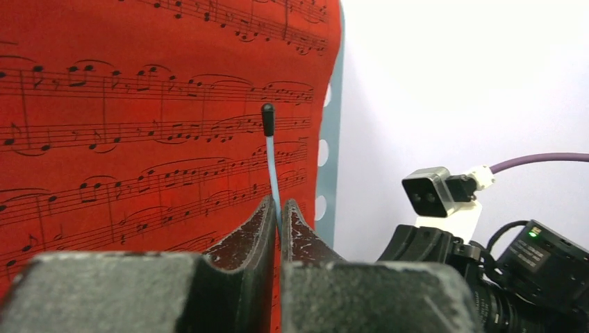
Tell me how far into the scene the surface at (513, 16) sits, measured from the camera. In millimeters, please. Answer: 503 millimetres
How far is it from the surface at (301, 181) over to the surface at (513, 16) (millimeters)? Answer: 543 millimetres
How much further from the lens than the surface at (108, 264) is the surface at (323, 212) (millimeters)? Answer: 205 millimetres
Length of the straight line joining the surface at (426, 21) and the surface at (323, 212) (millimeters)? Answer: 510 millimetres
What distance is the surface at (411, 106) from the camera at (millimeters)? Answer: 607 millimetres
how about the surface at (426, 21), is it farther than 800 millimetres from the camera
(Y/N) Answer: N
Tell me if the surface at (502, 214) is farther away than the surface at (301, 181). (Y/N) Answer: Y
